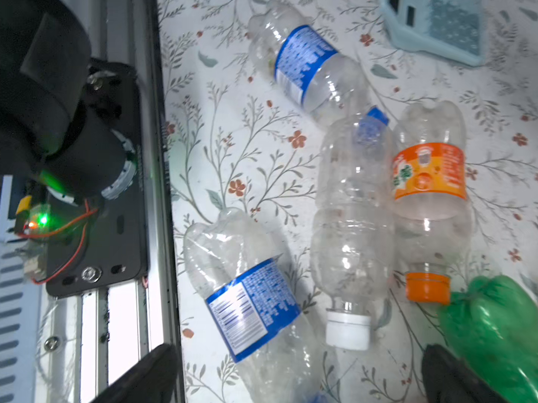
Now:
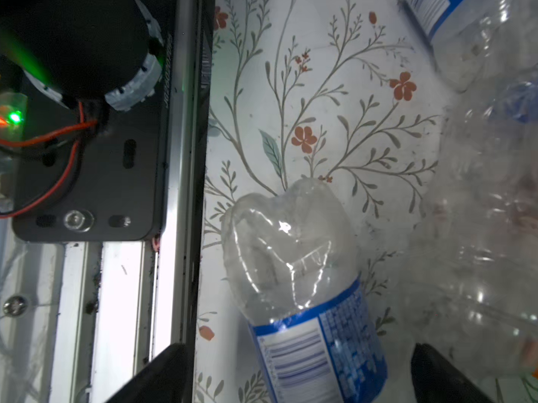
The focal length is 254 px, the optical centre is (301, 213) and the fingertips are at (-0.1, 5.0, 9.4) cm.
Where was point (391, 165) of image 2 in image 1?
[298, 190]
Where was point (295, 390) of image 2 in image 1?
[234, 329]
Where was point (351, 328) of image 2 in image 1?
[264, 285]
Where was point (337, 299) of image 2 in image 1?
[252, 269]
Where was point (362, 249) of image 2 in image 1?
[289, 249]
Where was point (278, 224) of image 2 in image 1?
[215, 236]
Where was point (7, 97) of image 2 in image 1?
[37, 208]
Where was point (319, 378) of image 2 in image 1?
[248, 317]
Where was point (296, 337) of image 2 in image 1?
[230, 296]
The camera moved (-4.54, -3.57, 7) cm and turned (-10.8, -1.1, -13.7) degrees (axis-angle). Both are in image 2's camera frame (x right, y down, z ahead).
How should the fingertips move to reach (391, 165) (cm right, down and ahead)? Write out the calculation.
In image 1: (298, 190)
Lens distortion: small
Corrected for the turn = (298, 190) rotated by (10.8, 1.1, 13.7) degrees = (314, 141)
Parallax in x = 314 − 391 = -77 px
Pixels from centre = 314 − 301 = 13 px
Depth = (focal length × move right − pixels from centre × move ahead) / parallax = (254 × (-4.54) − 13 × 7) / (-77) = (-1153.16 − 91) / (-77) = -1244.16 / (-77) = 16.2 cm
Right of the camera ≈ 5.7 cm
Down from the camera ≈ -2.8 cm
From the fingertips = (right, down, depth) − fingertips = (5.7, -2.8, 16.2) − (-0.1, 5.0, 9.4) = (5.8, -7.8, 6.8) cm
Would closing now pinch that exact spot? no
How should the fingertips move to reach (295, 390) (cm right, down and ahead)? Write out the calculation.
In image 1: (234, 329)
Lens distortion: small
Corrected for the turn = (234, 329) rotated by (10.8, 1.1, 13.7) degrees = (224, 258)
Parallax in y = 258 − 390 = -132 px
Pixels from centre = 258 − 213 = 45 px
Depth = (focal length × move down − pixels from centre × move ahead) / parallax = (254 × (-3.57) − 45 × 7) / (-132) = (-906.78 − 315) / (-132) = -1221.78 / (-132) = 9.3 cm
Right of the camera ≈ -0.2 cm
Down from the camera ≈ 6.1 cm
From the fingertips = (right, down, depth) − fingertips = (-0.2, 6.1, 9.3) − (-0.1, 5.0, 9.4) = (-0.1, 1.1, -0.1) cm
Would closing now pinch that exact spot? yes
